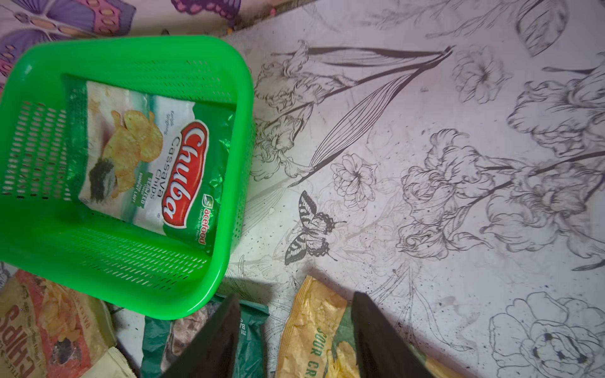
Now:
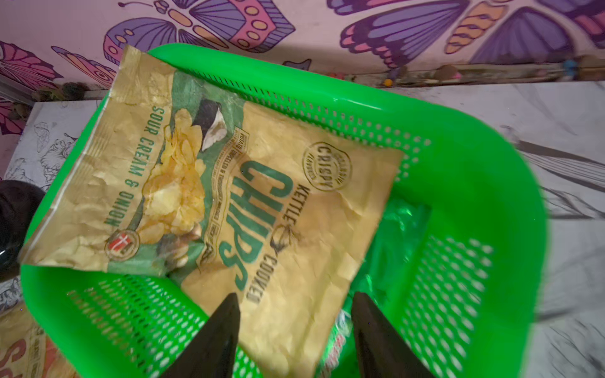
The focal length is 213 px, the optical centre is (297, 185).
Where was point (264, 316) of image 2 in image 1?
[149, 210]
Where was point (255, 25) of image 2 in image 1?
[103, 12]
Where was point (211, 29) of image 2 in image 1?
[73, 25]
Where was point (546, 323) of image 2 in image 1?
[331, 162]
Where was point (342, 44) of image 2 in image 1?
[179, 10]
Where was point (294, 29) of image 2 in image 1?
[135, 8]
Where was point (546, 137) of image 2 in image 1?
[324, 40]
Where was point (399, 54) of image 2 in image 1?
[226, 6]
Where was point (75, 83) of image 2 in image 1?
out of view
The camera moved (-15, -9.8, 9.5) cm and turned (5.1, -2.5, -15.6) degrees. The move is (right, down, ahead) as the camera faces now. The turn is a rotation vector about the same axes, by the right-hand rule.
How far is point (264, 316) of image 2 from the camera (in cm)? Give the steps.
Match in image 1: (149, 210)
Lens distortion: small, but non-square pixels can throw off triangulation
Depth by eye ≈ 17.5 cm
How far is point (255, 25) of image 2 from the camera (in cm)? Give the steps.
Match in image 1: (103, 12)
Lens distortion: small, but non-square pixels can throw off triangulation
Depth by eye ≈ 24.6 cm
